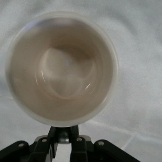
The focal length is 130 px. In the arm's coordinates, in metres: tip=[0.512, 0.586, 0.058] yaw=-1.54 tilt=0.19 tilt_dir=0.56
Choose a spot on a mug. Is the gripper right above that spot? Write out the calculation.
Mug: at (62, 69)
Spot straight below the gripper: (65, 129)
Error right in the picture ≈ -0.005 m
Error up in the picture ≈ 0.077 m
Picture right, in the arm's axes = (cos(yaw), sin(yaw)) = (cos(-1.54), sin(-1.54)) = (0.031, -1.000)
Picture up, in the arm's axes = (-sin(yaw), cos(yaw)) = (1.000, 0.031)
Move = error right · picture right + error up · picture up = -0.005 · (0.031, -1.000) + 0.077 · (1.000, 0.031) = (0.077, 0.007) m
Goal = tip + move = (0.512, 0.586) + (0.077, 0.007) = (0.589, 0.593) m
Length of the move = √(0.077² + 0.007²) = 0.077 m
Lined up (within 0.02 m)? 0.077 ≥ 0.02, so no
